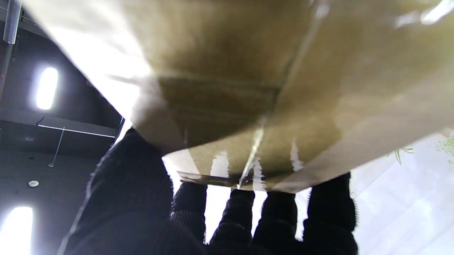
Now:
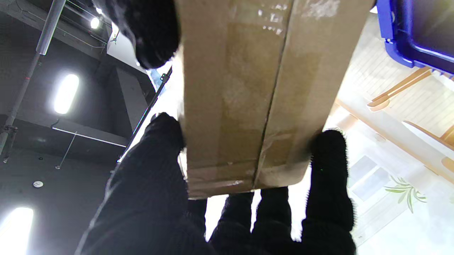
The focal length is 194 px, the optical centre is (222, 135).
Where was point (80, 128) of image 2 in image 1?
[67, 123]
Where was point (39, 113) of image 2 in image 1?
[21, 111]
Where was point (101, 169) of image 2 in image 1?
[96, 162]
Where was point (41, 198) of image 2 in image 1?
[39, 197]
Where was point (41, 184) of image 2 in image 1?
[36, 183]
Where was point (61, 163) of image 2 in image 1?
[54, 160]
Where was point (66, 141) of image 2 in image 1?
[54, 138]
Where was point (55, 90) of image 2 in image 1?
[35, 86]
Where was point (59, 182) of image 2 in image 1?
[54, 180]
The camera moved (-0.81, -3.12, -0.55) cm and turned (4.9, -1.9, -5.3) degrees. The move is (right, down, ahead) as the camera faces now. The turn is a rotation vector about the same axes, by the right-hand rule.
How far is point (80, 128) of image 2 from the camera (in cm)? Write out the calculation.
In image 1: (67, 123)
Lens distortion: small
With the camera's turn undone = (67, 123) rotated by (-4.9, 1.9, 5.3) degrees = (79, 126)
Shift in y = 126 - 128 = -2 px, too small to triangulate
Depth ≈ 302.7 cm
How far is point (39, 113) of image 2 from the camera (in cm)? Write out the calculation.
In image 1: (21, 111)
Lens distortion: small
With the camera's turn undone = (21, 111) rotated by (-4.9, 1.9, 5.3) degrees = (38, 111)
Shift in y = 111 - 113 = -2 px, too small to triangulate
Depth ≈ 275.1 cm
